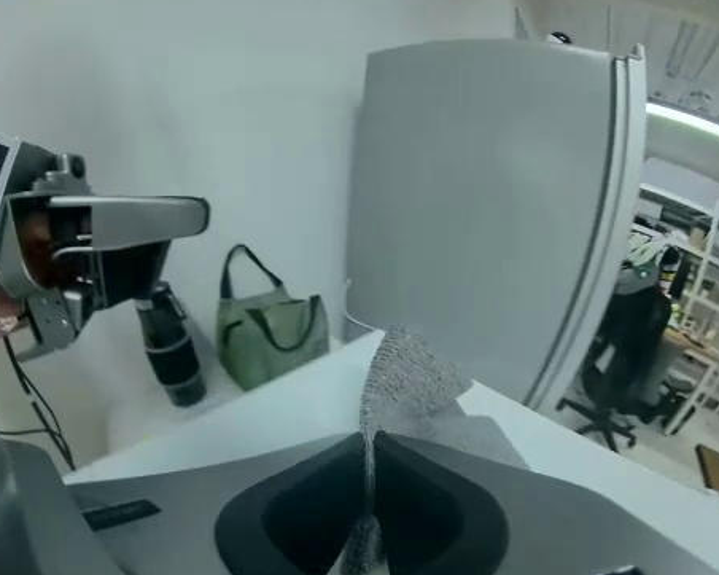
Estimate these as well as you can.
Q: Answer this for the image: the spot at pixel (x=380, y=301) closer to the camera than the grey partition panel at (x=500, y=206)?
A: no
